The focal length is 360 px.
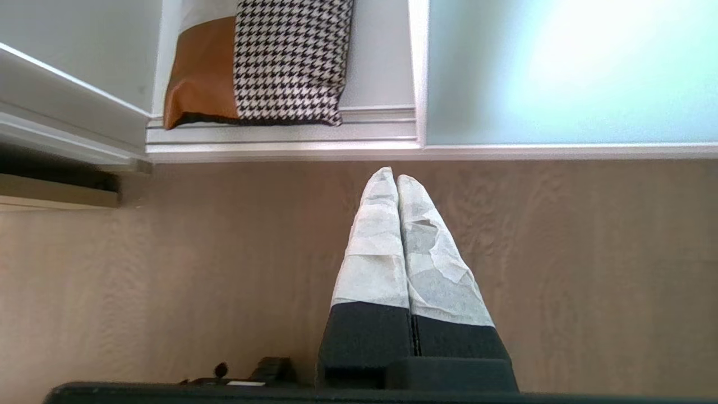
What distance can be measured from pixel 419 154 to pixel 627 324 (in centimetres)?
58.7

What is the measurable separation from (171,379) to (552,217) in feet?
3.244

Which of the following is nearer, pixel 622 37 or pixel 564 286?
pixel 622 37

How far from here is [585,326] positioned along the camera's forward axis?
31.22 inches

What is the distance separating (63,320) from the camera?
3.179 feet

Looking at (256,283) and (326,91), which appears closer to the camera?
(326,91)

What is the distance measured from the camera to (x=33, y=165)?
2.787ft

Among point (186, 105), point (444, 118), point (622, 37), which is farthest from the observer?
point (186, 105)

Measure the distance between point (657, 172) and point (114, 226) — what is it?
1350mm

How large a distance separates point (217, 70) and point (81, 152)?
0.389 meters

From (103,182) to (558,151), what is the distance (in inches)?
45.18

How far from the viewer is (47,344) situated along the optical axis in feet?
3.175

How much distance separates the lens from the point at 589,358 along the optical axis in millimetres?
787

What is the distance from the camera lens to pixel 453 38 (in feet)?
1.228

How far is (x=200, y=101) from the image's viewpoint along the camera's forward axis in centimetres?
76.9

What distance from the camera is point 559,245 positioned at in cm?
81.4

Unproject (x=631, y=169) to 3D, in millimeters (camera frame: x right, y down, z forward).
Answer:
(608, -79, 805)

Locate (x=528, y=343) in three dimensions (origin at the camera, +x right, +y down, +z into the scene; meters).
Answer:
(0.373, 0.309, 0.805)

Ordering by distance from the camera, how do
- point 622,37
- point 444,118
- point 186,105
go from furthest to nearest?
point 186,105 > point 444,118 > point 622,37

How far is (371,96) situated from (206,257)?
57.7 cm

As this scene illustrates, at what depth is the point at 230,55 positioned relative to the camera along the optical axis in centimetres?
74.0

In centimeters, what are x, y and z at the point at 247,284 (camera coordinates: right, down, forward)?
(-28.3, 20.1, 90.7)

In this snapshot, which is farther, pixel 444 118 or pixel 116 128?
pixel 116 128
